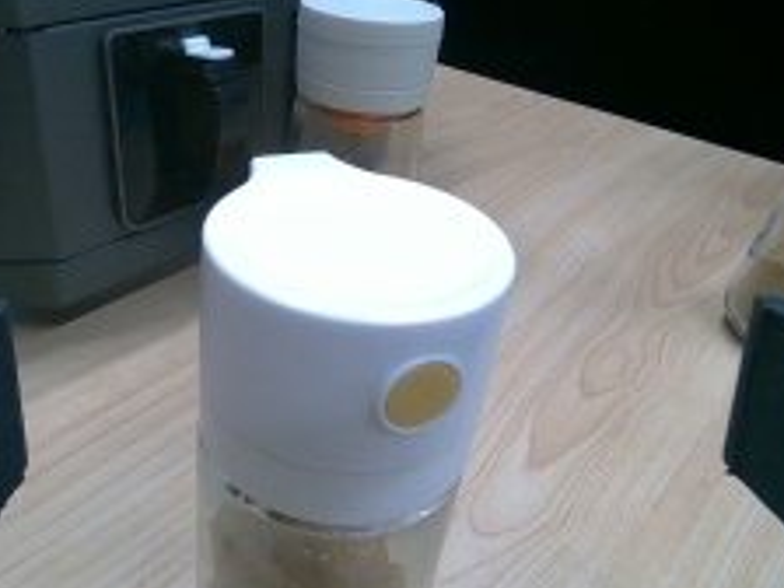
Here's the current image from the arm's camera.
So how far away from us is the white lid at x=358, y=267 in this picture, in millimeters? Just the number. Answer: 144
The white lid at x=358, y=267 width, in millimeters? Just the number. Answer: 58
